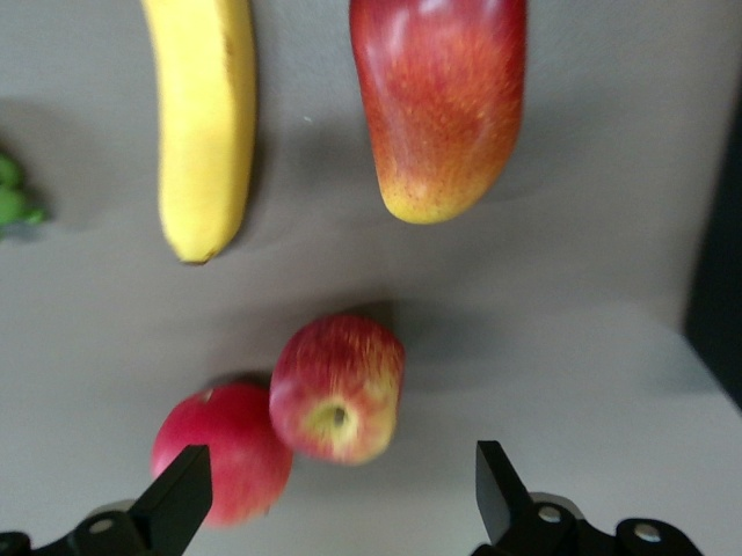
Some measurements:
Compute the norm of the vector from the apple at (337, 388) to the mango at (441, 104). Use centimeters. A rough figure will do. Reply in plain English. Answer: Straight-line distance, the apple at (337, 388) to the mango at (441, 104): 13 centimeters.
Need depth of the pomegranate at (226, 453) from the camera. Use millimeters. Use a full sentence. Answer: In this image, the depth of the pomegranate at (226, 453) is roughly 231 millimeters.
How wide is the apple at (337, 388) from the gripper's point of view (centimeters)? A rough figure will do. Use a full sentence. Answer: The width across the apple at (337, 388) works out to 6 centimeters.
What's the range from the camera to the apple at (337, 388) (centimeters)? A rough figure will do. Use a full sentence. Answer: In camera coordinates, the apple at (337, 388) has a depth of 20 centimeters.
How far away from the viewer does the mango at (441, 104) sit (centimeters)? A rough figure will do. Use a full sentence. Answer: In camera coordinates, the mango at (441, 104) has a depth of 15 centimeters.
